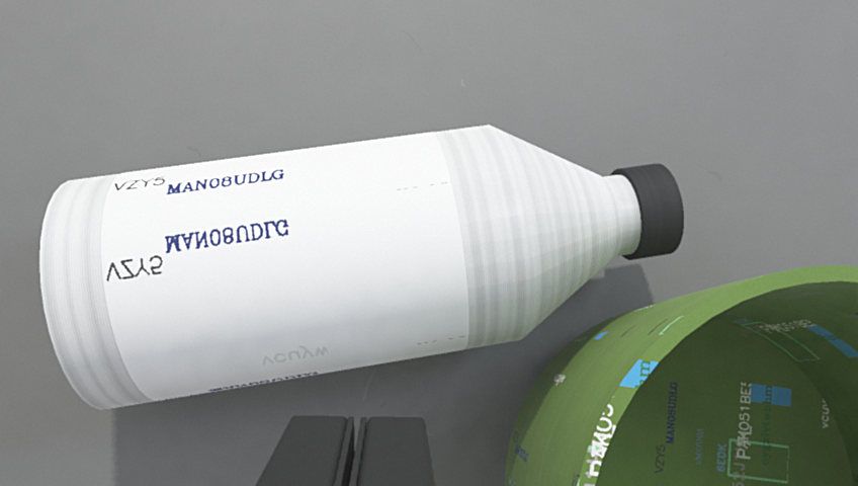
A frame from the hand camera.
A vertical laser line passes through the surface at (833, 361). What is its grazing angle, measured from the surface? 3 deg
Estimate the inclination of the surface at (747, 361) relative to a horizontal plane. 0 deg
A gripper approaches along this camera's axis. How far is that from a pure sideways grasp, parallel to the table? 80 deg
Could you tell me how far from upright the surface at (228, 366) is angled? 35 deg
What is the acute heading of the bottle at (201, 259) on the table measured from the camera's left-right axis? 9 deg
